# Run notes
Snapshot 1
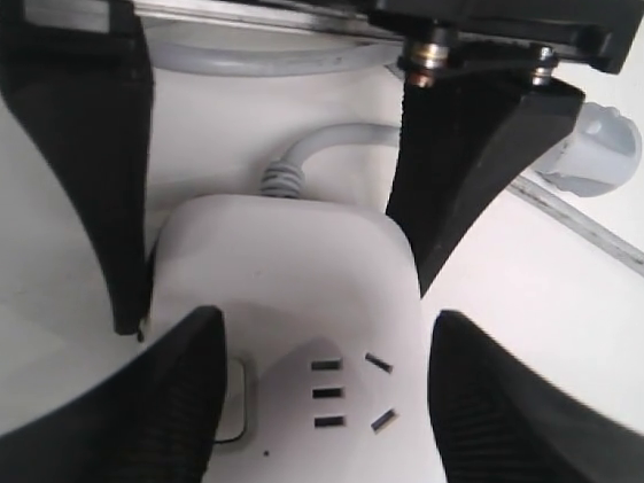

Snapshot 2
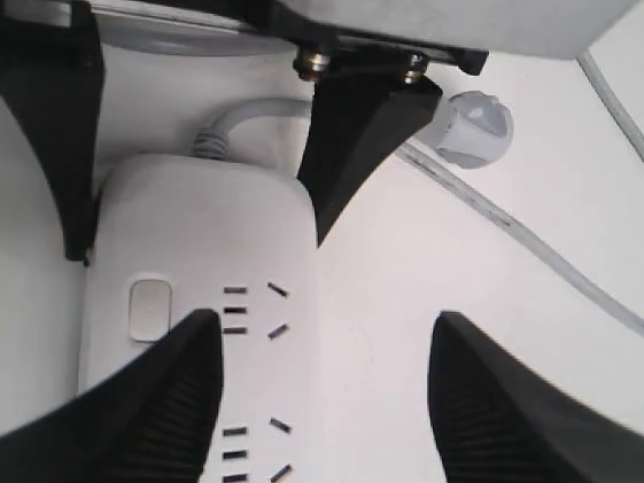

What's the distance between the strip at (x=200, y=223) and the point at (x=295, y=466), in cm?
8.0 centimeters.
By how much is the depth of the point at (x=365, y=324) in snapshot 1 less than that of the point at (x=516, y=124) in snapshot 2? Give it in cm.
15.4 centimeters.
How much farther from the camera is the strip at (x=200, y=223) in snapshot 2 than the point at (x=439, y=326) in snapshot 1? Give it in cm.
6.8 centimeters.
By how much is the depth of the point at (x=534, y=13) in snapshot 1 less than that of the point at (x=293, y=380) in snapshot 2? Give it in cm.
6.2 centimeters.
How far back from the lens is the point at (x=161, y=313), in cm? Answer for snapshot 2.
16.8 centimeters.
